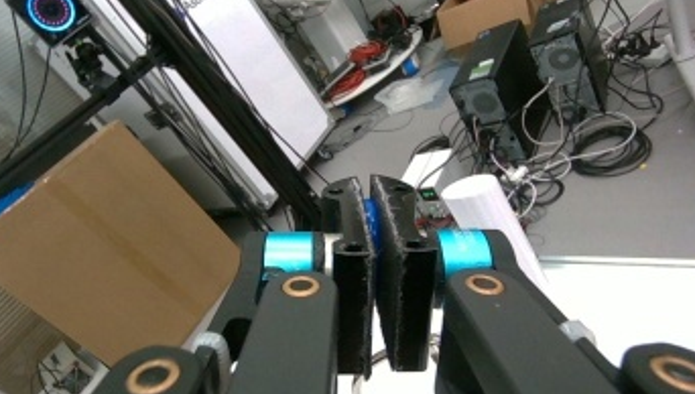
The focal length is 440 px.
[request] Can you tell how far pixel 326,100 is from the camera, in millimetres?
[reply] 2769 millimetres
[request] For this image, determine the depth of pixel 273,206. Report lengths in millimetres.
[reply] 2208 millimetres
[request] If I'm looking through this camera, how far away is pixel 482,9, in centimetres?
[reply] 207.6 centimetres
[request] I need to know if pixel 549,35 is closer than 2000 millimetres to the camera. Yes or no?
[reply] Yes
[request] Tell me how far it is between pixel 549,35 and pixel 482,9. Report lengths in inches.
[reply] 30.5 inches
